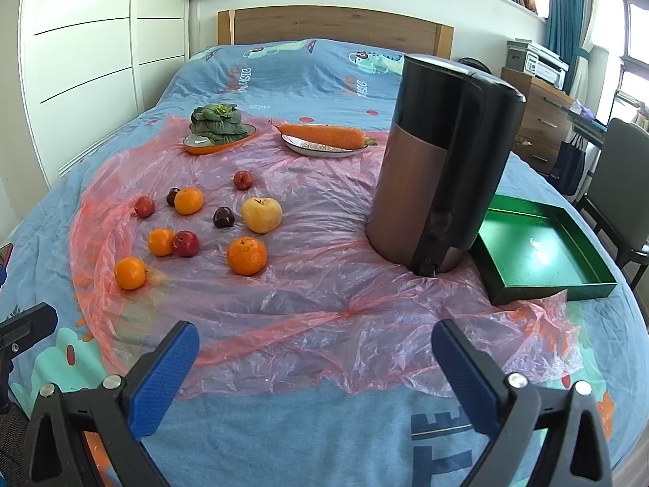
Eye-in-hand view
(1) Going from the top of the image toward the bottom, which do you get to later: the kettle or the yellow apple? Return JSON.
Solution: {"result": "the yellow apple"}
(2) Which way must the camera pan, left or right, for the kettle to leave the frame without ever passing the middle? Return JSON.
Solution: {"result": "left"}
(3) If I tell someone standing where the camera is to look left of the kettle to find the orange at <245, 251>, is that correct advice? Return JSON.
Solution: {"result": "yes"}
(4) Suppose you skip the kettle except when it is nearer the camera than the orange at <245, 251>. Do you skip the kettle? Return JSON.
Solution: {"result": "no"}
